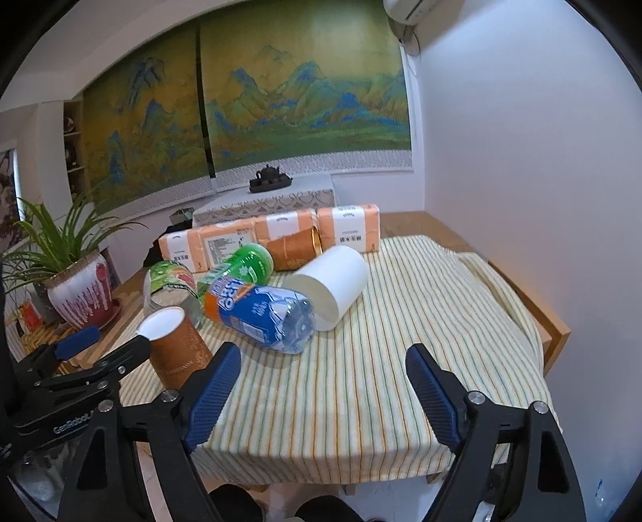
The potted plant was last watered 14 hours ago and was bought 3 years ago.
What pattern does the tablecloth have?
Thin coloured stripes
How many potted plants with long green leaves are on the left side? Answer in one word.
One
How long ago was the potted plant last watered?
14 hours ago
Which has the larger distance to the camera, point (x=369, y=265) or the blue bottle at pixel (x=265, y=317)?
Point (x=369, y=265).
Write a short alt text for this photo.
Two black robot grippers face a cloth-covered table holding drink containers, a white roll and orange-and-white packs.
